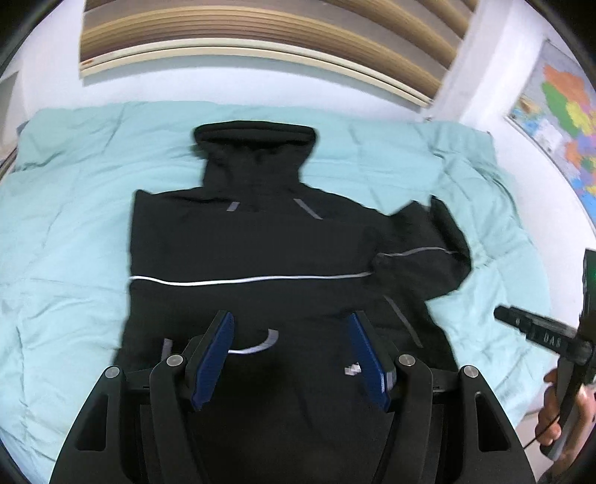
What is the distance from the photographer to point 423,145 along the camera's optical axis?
752 mm

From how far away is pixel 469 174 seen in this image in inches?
26.20

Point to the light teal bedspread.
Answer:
[75, 223]

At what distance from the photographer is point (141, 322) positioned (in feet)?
0.811

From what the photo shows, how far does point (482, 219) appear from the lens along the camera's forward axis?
0.586 meters

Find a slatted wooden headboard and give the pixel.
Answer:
(260, 37)

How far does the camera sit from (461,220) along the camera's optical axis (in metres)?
0.590

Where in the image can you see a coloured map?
(566, 111)

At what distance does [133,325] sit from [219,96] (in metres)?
0.740

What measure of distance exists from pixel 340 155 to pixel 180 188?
46.0 centimetres

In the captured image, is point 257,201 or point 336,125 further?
point 336,125

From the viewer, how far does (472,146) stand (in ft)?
2.348

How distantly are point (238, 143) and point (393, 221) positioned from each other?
419 mm

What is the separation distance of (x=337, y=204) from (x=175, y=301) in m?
0.388

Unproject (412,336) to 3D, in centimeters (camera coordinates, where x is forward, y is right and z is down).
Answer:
(35.8, 21.8, 15.1)

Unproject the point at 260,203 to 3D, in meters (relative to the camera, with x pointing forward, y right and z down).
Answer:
(0.448, -0.062, -0.097)

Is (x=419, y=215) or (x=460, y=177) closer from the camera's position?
(x=419, y=215)

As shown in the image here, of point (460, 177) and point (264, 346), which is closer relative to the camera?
point (264, 346)

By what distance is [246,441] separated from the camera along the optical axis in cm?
20.8

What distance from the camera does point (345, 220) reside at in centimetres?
48.5

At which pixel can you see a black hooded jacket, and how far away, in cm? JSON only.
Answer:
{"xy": [253, 253], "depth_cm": 38.4}
